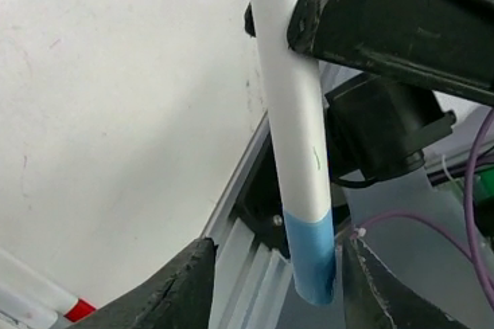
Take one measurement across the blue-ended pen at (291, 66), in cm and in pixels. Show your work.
True size ≈ 1.2 cm
Endpoints: (261, 70), (317, 64)
Size in pixels = √((317 − 261)² + (70 − 64)²) = 56 px
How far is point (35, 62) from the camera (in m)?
0.32
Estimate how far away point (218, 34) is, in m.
0.49
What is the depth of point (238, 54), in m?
0.51
